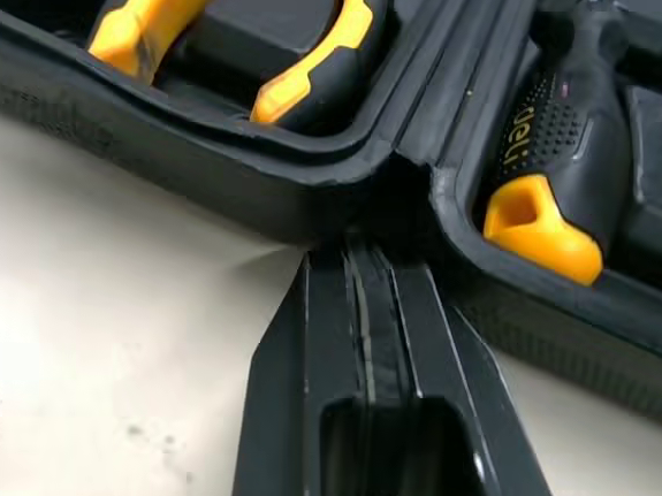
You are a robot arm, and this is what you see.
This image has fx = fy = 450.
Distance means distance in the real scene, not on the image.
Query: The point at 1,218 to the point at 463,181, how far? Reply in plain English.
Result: Estimated: 0.095 m.
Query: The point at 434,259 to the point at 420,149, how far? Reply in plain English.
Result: Estimated: 0.019 m.
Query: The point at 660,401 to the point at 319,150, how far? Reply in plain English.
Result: Estimated: 0.075 m.
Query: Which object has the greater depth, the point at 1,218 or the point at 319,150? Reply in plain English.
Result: The point at 1,218.
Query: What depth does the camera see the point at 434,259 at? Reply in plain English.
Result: Estimated at 0.072 m.
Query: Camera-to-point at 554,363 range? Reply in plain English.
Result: It's about 0.083 m away.
